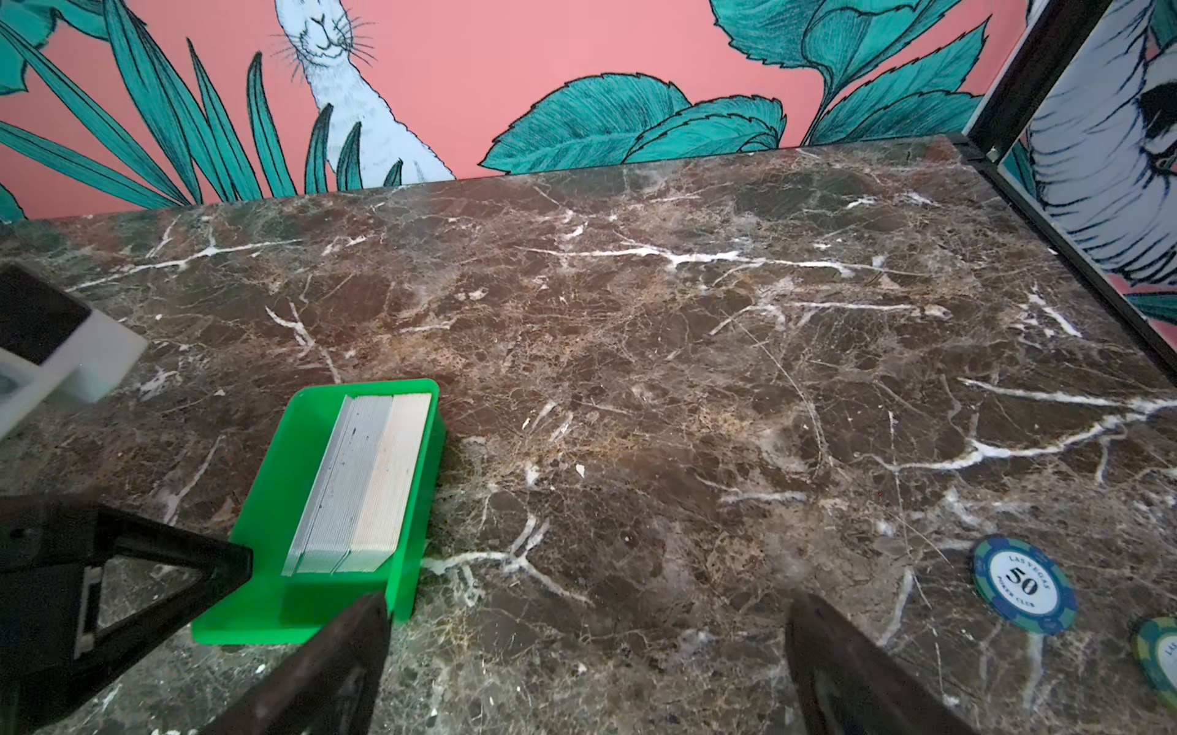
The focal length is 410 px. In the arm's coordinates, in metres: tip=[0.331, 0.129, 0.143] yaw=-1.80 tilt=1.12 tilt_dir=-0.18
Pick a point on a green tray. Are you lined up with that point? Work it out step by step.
Green tray: pixel (279, 608)
Where the gripper would land, going straight down: (610, 670)
Error right in the picture ~ -0.178 m
Error up in the picture ~ 0.029 m
Picture right, in the arm's axes = (cos(yaw), sin(yaw)) = (cos(-1.80), sin(-1.80)) = (-0.227, -0.974)
Picture up, in the arm's axes = (-sin(yaw), cos(yaw)) = (0.974, -0.227)
Move = error right * picture right + error up * picture up = -0.178 * (-0.227, -0.974) + 0.029 * (0.974, -0.227) = (0.069, 0.167) m
Target = tip + move = (0.331, 0.129) + (0.069, 0.167) = (0.400, 0.296) m
Length of the move = sqrt(0.069**2 + 0.167**2) = 0.181 m
Lined up (within 0.02 m)? 0.181 >= 0.02, so no
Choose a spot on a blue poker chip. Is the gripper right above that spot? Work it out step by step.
Blue poker chip: pixel (1019, 580)
Where the gripper would land, going straight down: (610, 670)
Error right in the picture ~ 0.201 m
Error up in the picture ~ 0.029 m
Picture right, in the arm's axes = (cos(yaw), sin(yaw)) = (cos(-1.80), sin(-1.80)) = (-0.227, -0.974)
Picture up, in the arm's axes = (-sin(yaw), cos(yaw)) = (0.974, -0.227)
Move = error right * picture right + error up * picture up = 0.201 * (-0.227, -0.974) + 0.029 * (0.974, -0.227) = (-0.017, -0.202) m
Target = tip + move = (0.331, 0.129) + (-0.017, -0.202) = (0.314, -0.073) m
Length of the move = sqrt((-0.017)**2 + (-0.202)**2) = 0.203 m
Lined up (within 0.02 m)? 0.203 >= 0.02, so no
